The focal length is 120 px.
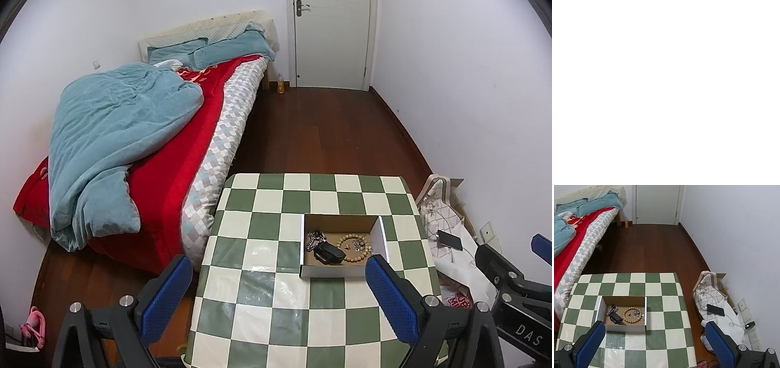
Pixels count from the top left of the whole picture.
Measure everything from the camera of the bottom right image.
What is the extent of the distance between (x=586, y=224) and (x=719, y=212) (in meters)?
1.350

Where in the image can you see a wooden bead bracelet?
[631, 315]

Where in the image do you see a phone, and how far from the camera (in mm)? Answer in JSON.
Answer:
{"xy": [714, 310], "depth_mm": 779}

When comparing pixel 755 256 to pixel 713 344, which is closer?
pixel 713 344

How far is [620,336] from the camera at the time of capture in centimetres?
37.0

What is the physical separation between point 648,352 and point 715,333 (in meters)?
0.350

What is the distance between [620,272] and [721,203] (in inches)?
50.18

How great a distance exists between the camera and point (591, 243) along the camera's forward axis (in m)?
0.797

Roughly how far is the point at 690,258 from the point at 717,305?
2.768 ft

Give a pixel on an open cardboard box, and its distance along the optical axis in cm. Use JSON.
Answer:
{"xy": [624, 327], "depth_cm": 35.3}

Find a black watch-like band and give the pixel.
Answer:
[616,318]

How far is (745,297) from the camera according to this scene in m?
0.744

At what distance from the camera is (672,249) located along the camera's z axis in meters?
1.637

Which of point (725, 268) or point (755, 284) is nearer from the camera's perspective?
point (755, 284)

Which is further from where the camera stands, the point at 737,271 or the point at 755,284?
the point at 737,271

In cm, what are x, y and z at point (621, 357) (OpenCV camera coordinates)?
(-15.0, 27.2, 31.7)

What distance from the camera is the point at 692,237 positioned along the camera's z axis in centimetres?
173.5

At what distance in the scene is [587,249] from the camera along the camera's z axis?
2.409ft

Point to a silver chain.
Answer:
(612, 308)

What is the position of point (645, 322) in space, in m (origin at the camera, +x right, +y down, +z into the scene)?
(-0.067, 0.146, 0.361)

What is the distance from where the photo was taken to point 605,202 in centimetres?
143.4

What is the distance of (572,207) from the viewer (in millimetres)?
1361

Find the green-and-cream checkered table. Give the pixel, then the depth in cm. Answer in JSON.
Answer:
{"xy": [636, 359], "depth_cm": 32.1}
